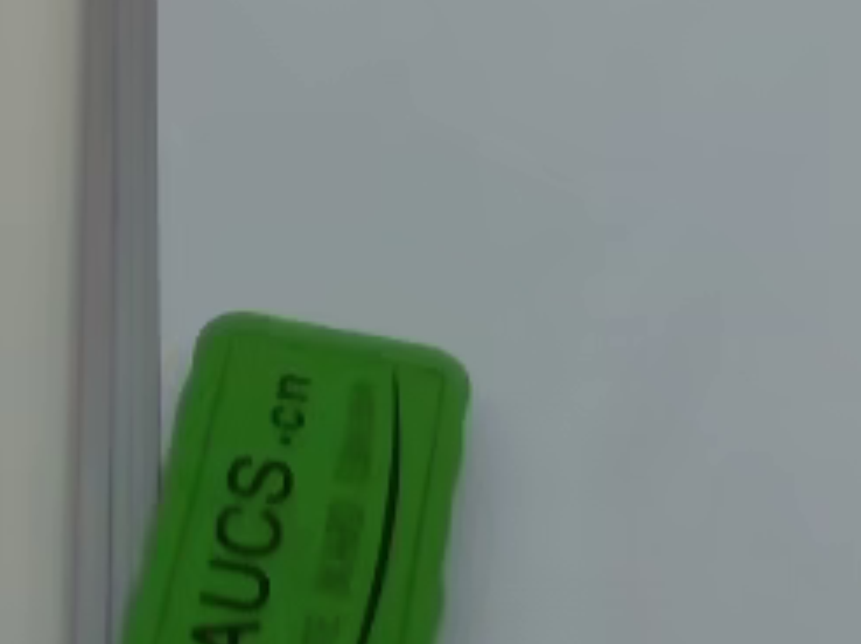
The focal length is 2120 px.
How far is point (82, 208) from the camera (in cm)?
48.8
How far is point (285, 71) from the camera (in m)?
0.519
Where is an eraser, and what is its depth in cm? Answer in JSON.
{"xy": [288, 575], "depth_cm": 40.7}
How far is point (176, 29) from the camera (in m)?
0.524
